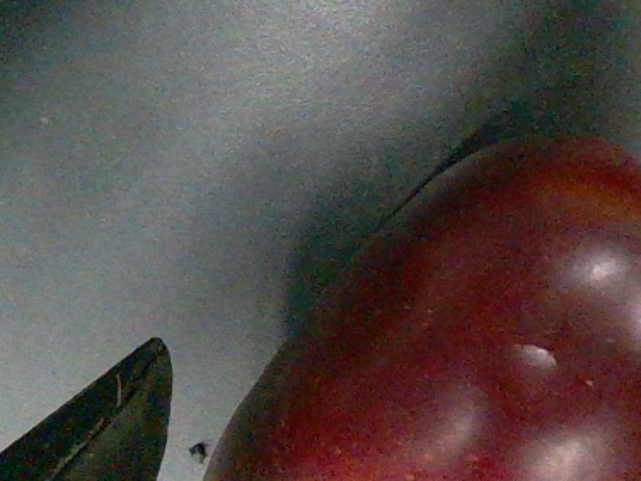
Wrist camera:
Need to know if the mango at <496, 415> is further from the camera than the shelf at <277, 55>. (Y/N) N
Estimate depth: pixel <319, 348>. 9.6 cm
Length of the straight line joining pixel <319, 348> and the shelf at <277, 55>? 5.3 cm
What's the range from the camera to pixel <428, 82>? 11.5 cm
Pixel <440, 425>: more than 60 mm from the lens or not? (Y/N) Y
